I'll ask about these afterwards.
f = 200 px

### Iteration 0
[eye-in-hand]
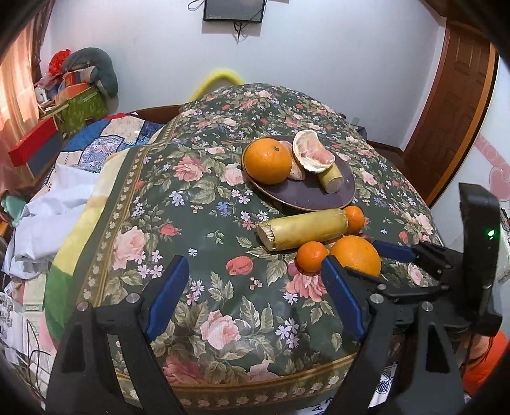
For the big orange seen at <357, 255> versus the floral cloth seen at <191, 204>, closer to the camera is the big orange.
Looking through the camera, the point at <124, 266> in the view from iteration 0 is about seven inches away.
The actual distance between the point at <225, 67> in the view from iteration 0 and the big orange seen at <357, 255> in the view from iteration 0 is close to fifty-nine inches.

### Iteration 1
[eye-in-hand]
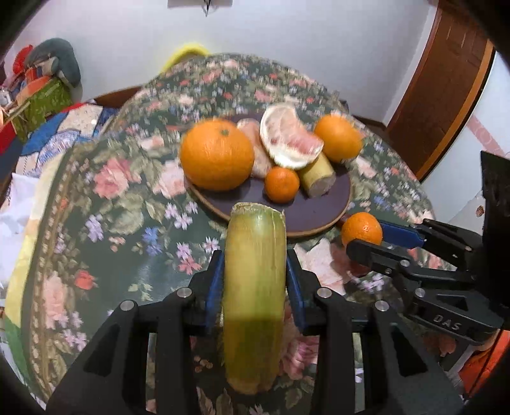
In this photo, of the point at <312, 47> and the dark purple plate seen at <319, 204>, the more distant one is the point at <312, 47>.

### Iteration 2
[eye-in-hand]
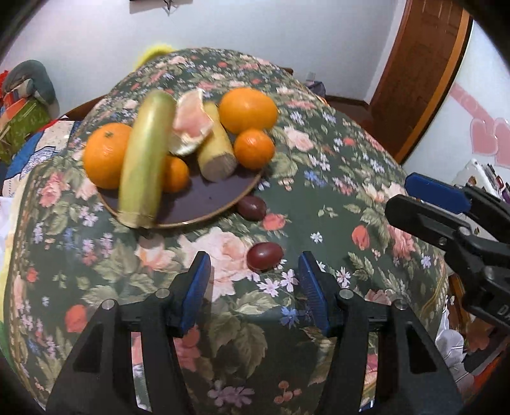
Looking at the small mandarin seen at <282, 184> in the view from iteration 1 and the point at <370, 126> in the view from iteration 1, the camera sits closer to the small mandarin seen at <282, 184> in the view from iteration 1.
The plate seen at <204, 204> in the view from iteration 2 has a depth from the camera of seven inches.

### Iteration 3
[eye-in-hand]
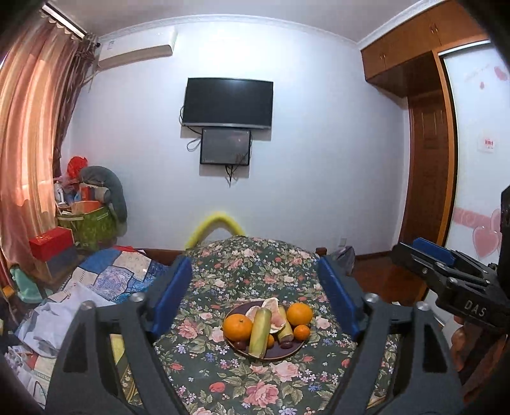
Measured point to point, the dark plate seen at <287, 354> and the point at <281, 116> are sixty-five inches apart.
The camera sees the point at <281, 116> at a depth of sixty-one inches.
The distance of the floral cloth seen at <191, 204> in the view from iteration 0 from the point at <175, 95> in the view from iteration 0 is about fifty-seven inches.
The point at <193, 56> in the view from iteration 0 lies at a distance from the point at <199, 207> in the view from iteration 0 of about fifty-five inches.
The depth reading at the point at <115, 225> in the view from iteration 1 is six inches.
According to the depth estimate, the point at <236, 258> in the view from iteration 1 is four inches from the camera.
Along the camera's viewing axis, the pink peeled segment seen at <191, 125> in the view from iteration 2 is seven inches out.
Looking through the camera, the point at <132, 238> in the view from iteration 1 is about five inches away.
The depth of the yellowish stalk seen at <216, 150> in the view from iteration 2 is seven inches.
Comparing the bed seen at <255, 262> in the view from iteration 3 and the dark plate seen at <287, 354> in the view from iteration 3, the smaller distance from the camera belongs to the dark plate.
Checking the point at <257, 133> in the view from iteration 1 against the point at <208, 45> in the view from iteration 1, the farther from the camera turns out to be the point at <208, 45> in the view from iteration 1.
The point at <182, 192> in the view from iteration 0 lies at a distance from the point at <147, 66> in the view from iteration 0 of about fifty-eight inches.
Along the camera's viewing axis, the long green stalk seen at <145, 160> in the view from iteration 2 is five inches out.
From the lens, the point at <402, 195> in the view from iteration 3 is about seventy-four inches away.
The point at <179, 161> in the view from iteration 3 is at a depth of sixty inches.
